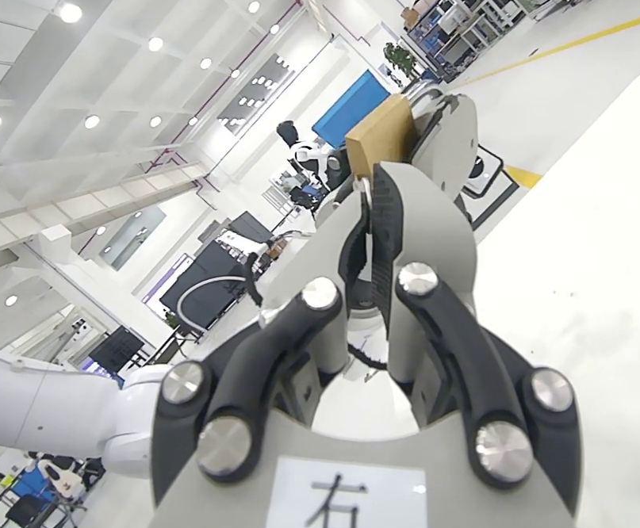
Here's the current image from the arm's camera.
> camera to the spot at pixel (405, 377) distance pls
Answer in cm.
Somewhere near 10cm.
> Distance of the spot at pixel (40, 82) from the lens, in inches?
It's 139in away.
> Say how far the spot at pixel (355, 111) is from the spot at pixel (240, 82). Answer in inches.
approx 188in
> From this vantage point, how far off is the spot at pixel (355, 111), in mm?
Roughly 1863mm.
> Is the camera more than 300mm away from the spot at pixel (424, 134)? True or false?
false
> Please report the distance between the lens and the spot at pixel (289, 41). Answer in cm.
Its depth is about 568cm.
